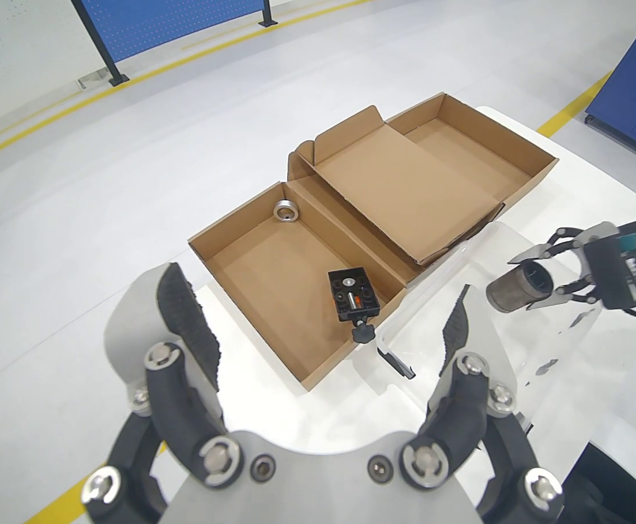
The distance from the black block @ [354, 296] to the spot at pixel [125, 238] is 1.4 m.
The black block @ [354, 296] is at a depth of 0.4 m.
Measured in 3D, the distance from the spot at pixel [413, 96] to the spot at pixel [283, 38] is 1.2 m.
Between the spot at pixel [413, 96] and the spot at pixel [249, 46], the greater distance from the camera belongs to the spot at pixel [249, 46].
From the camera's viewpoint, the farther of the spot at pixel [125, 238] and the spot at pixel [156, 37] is the spot at pixel [156, 37].
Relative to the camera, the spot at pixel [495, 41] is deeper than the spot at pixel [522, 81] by 0.3 m.
